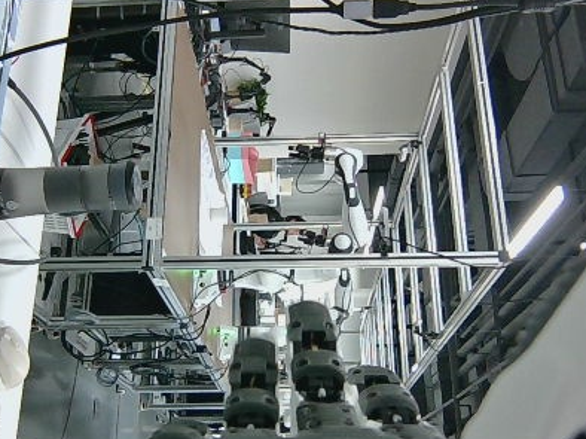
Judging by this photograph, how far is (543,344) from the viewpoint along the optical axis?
151mm

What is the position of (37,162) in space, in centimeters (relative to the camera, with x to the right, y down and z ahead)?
(-46.2, -10.3, 123.3)

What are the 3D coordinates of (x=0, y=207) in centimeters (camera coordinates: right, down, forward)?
(-43.8, -1.8, 101.4)

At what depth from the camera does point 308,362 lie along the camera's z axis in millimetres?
291

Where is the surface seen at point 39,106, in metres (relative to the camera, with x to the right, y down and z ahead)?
(-0.466, -0.208, 1.254)

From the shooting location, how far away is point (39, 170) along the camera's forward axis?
1030mm

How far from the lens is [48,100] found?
1.30 m

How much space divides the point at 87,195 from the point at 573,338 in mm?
955

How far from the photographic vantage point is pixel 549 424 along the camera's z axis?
0.14 metres

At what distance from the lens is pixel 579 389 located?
14.2 cm

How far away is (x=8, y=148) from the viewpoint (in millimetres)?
1101

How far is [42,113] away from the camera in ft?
4.14

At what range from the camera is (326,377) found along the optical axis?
280 mm
